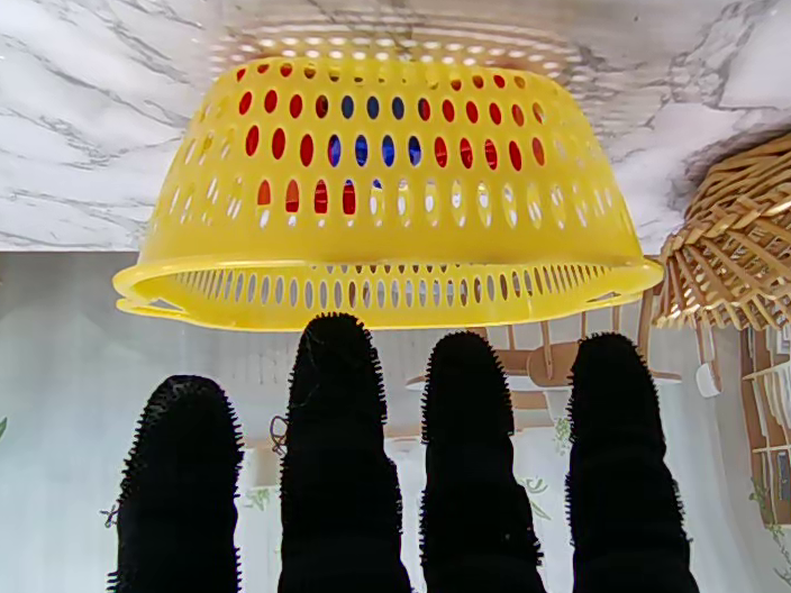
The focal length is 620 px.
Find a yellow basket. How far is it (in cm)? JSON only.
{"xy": [392, 194], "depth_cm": 15.5}
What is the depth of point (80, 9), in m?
0.157
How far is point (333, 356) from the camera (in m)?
0.116
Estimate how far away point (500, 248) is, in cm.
15.4
